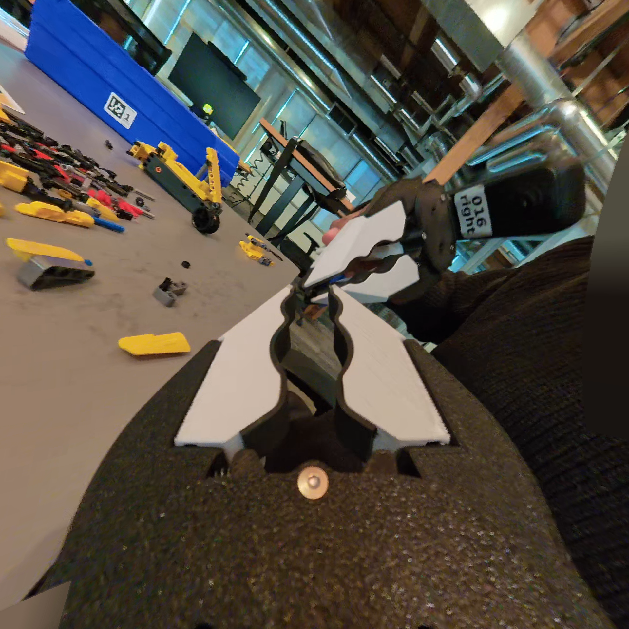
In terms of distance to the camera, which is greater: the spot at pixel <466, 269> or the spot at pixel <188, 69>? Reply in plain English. The spot at pixel <188, 69>.
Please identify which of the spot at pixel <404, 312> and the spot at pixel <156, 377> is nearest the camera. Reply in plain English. The spot at pixel <156, 377>, it seems.
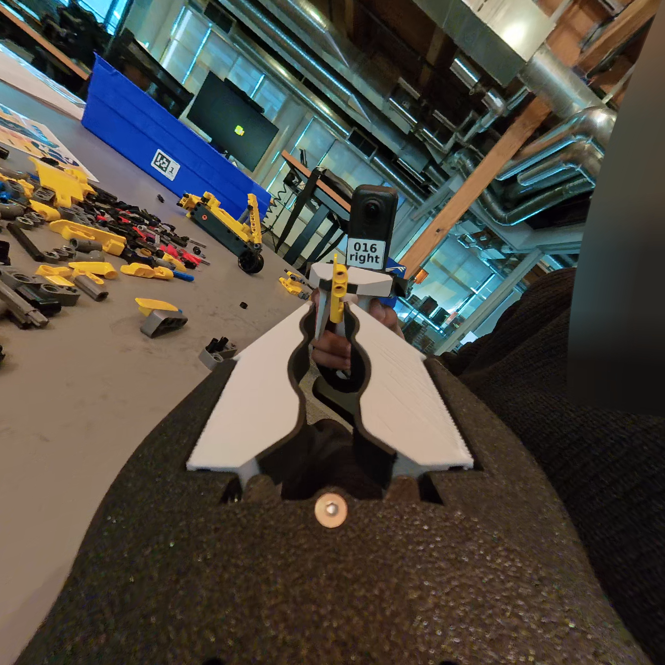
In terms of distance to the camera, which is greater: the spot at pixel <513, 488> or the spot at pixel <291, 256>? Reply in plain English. The spot at pixel <291, 256>.
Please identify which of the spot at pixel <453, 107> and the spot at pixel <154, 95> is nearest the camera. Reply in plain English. The spot at pixel <154, 95>, it seems.
